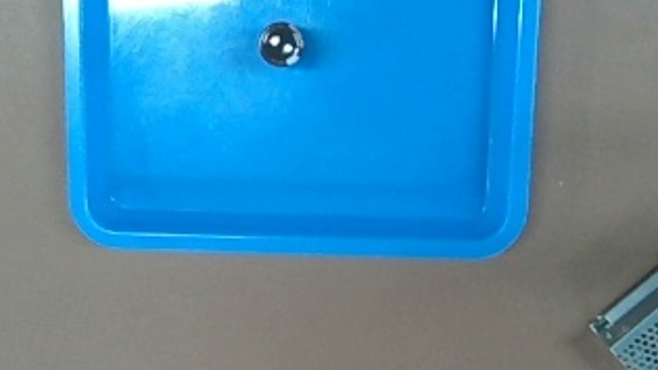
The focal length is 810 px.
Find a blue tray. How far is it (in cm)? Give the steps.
Location: (90, 84)
Edge pixels: (66, 64), (536, 70)
Size in pixels = sqrt((536 - 66)^2 + (70 - 64)^2) = 470 px
True size: about 33.2 cm
Distance from the camera = focal length * true size / size in pixels = 810 * 33.2 / 470 = 57.2 cm
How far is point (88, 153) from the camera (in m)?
0.590
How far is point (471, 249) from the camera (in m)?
0.589
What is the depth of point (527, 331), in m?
0.625
